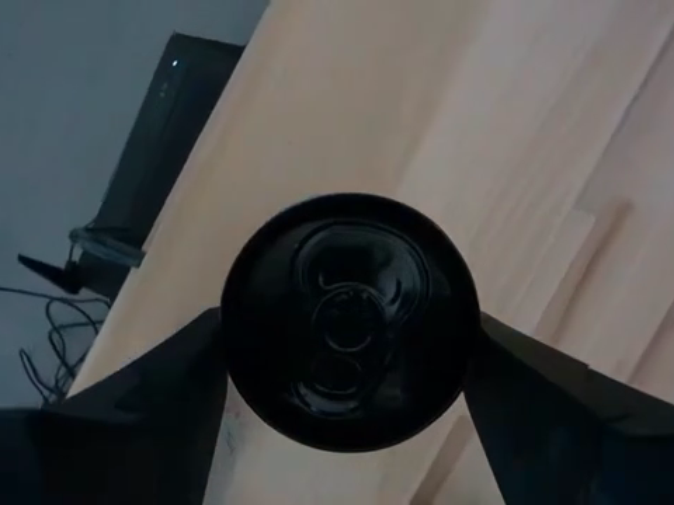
Of the point at (18,61) and the point at (646,220), the more distant from the viewpoint is the point at (18,61).
Relative to the camera, the point at (268,128) sits at a depth of 245 millimeters.
In the real scene, the point at (322,159) and the point at (646,220) are separated by 315 millimeters, point to point.
The depth gap between the point at (396,135) and the farther point at (65,96) is 941 millimeters.
The point at (233,135) has a depth from the camera of 244 millimeters.
The camera's distance to the point at (322,159) comes out to 247 millimeters.
